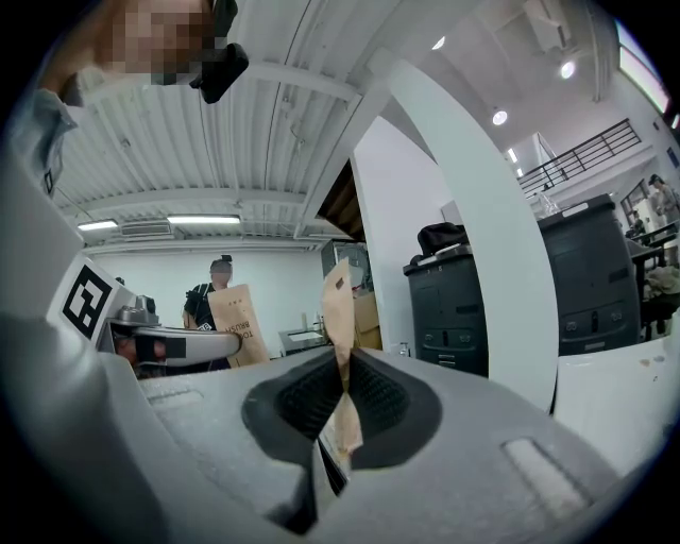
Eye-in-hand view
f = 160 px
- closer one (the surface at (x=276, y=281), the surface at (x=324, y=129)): the surface at (x=324, y=129)
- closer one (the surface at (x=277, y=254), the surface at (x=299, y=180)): the surface at (x=299, y=180)
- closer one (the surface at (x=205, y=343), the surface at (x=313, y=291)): the surface at (x=205, y=343)
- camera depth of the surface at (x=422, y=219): 1.76 m
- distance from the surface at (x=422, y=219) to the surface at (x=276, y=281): 3.23 m
